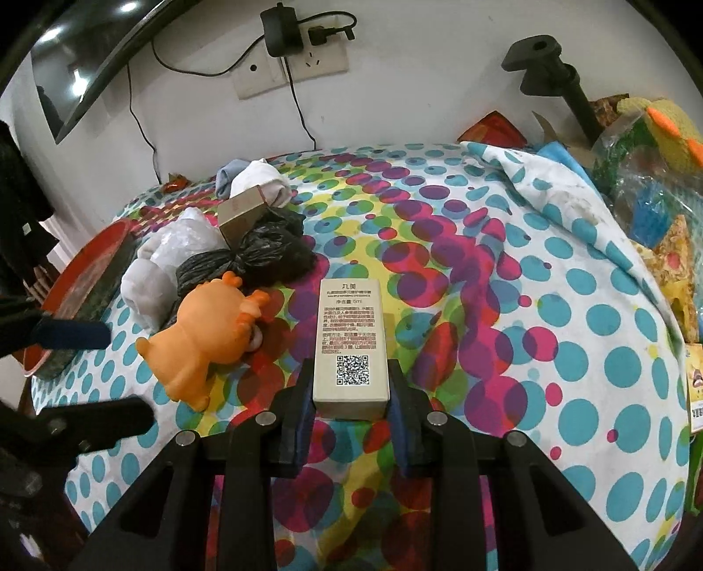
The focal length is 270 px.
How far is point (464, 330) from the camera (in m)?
0.129
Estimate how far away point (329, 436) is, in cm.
11.5
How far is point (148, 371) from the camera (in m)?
0.161
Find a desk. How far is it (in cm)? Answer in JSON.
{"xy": [549, 334], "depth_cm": 12.0}
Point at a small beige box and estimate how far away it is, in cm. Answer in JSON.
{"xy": [352, 343], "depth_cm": 10.9}
